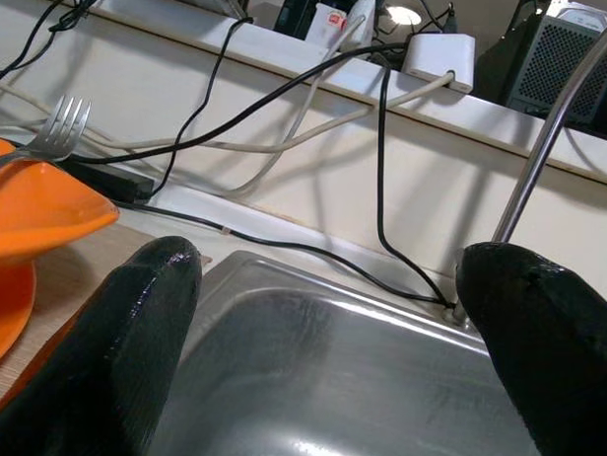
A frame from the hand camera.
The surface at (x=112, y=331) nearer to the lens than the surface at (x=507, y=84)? yes
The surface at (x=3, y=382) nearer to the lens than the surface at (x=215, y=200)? yes
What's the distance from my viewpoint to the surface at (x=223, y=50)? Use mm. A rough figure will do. 448 millimetres
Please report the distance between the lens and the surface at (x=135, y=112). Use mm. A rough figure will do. 499 millimetres
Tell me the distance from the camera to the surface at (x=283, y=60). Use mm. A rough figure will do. 446 millimetres
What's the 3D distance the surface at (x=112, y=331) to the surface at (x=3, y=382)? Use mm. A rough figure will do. 138 millimetres
